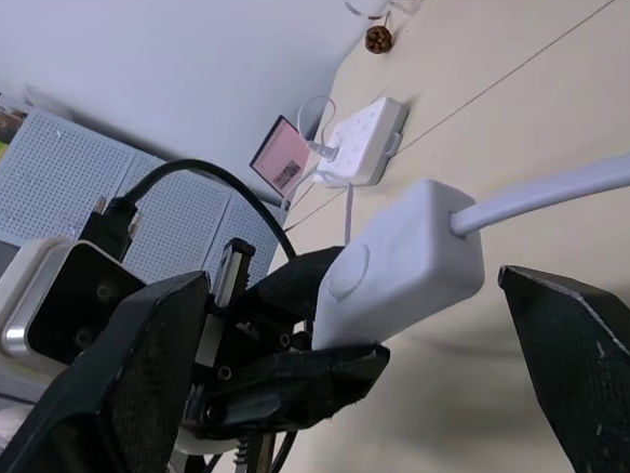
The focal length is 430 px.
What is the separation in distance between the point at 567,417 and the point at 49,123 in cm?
138.9

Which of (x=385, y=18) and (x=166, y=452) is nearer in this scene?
(x=166, y=452)

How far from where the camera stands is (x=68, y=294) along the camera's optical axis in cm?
13.2

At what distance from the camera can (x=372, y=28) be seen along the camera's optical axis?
1.861 ft

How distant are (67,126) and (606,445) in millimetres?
1380

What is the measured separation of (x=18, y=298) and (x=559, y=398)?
140 mm

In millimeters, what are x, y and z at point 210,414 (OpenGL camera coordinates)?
(-36, -61, -143)

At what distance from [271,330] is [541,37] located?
0.806 ft

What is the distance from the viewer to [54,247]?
135 millimetres

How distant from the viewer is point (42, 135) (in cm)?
116.2

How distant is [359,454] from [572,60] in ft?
0.856

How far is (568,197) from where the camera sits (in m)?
0.073

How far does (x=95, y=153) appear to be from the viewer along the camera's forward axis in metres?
1.194

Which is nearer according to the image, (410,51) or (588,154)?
(588,154)

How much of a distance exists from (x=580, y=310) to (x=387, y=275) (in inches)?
1.41

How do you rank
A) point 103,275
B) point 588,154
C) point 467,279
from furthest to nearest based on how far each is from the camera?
1. point 588,154
2. point 103,275
3. point 467,279

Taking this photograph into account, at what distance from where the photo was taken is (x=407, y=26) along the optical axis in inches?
21.15

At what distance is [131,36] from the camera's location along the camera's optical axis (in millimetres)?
852

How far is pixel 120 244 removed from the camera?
18.1 centimetres

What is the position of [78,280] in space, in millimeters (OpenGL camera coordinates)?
(-77, -14, -136)

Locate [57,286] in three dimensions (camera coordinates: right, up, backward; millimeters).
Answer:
(-79, -15, -128)

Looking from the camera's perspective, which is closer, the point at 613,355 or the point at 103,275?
the point at 613,355

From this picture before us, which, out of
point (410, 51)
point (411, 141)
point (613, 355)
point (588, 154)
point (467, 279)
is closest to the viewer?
point (613, 355)
